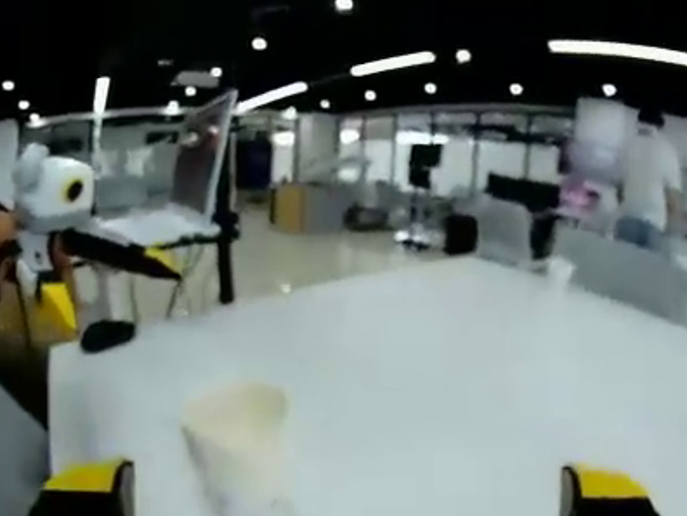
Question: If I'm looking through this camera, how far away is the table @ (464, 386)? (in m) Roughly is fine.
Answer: around 0.4m

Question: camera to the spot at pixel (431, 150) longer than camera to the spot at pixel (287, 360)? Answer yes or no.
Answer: yes

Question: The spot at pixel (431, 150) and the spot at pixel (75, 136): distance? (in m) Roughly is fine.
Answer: around 6.1m

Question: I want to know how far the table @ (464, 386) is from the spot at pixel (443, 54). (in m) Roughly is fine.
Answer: around 4.5m

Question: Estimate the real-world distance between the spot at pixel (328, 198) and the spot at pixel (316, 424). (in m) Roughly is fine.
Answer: around 5.5m

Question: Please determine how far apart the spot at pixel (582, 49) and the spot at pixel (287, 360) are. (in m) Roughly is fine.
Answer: around 3.8m

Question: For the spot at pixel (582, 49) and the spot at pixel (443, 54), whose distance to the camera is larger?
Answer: the spot at pixel (443, 54)

